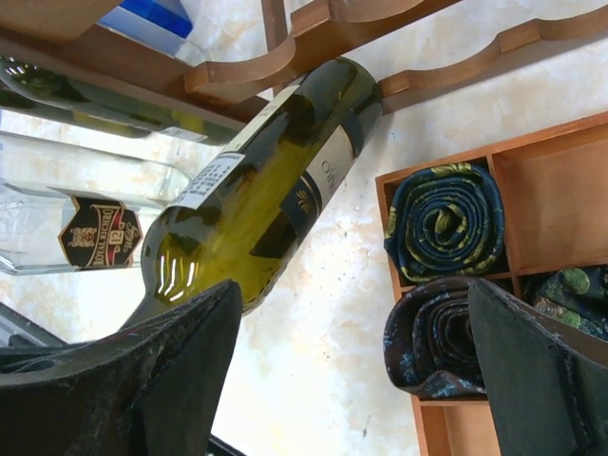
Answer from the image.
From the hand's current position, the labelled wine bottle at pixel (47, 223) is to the left.
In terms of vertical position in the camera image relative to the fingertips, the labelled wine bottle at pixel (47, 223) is further up.
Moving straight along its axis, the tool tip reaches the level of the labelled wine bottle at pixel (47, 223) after 12cm.
